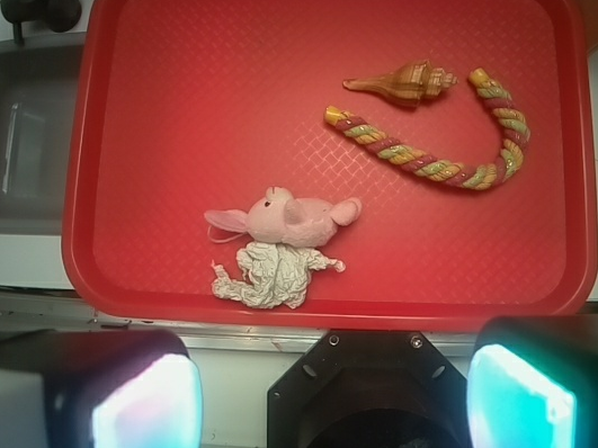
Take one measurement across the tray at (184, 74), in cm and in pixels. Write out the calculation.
Real size ≈ 42.7 cm
Edges: (73, 134), (590, 147)
Size in pixels = √((590 - 73)² + (147 - 134)²) = 517 px
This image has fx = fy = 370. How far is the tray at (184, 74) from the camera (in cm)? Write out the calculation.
Distance from the camera = focal length · real size / size in pixels = 370 · 42.7 / 517 = 30.6 cm
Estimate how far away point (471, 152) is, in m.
0.301
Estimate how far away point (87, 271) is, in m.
0.297
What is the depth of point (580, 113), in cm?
28.8
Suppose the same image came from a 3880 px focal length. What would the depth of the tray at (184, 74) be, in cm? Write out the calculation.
Distance from the camera = focal length · real size / size in pixels = 3880 · 42.7 / 517 = 320.5 cm
